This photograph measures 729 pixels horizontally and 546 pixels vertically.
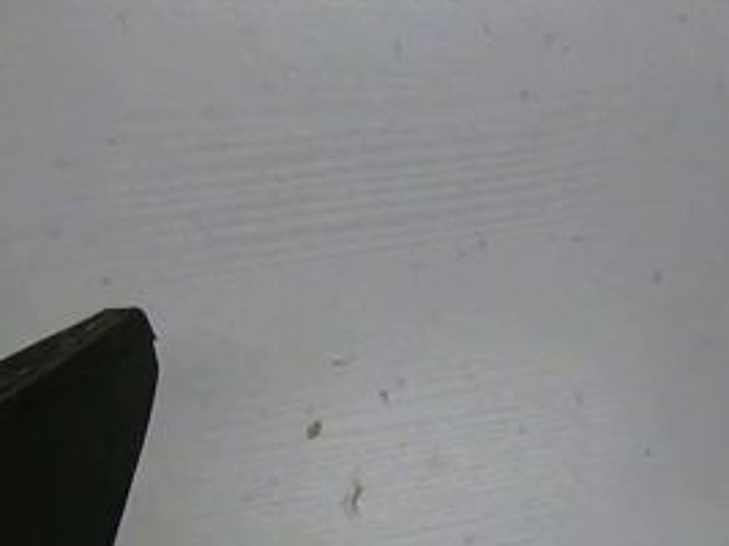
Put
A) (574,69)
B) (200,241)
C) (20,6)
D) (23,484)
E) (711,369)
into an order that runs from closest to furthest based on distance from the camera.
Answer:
(23,484)
(20,6)
(200,241)
(574,69)
(711,369)

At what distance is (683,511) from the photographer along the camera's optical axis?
15.37 inches

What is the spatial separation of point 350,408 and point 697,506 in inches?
5.61

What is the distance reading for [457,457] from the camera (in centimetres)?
36.1

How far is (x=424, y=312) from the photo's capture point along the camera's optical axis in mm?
349

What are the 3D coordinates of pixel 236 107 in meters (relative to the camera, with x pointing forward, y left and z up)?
(0.321, 0.037, 0.049)

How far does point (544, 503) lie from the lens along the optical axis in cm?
37.3

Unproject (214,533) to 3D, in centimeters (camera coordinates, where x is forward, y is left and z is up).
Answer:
(34.3, 4.5, -8.0)

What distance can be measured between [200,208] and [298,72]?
0.05m

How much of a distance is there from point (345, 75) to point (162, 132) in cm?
5.7

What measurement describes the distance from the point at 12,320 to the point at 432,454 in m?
0.14

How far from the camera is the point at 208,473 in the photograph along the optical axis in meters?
0.34

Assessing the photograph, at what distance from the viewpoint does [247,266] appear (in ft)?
1.09

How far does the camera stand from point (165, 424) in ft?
1.09

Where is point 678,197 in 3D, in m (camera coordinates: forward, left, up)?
(0.367, -0.111, 0.026)

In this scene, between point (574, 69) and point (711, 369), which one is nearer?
point (574, 69)

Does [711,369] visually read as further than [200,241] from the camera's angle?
Yes

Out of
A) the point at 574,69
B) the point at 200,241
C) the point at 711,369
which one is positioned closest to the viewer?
the point at 200,241

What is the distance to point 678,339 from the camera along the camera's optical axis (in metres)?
0.38

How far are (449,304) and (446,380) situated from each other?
0.03 m

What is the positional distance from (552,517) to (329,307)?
0.11 metres

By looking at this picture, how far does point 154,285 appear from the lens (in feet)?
1.06
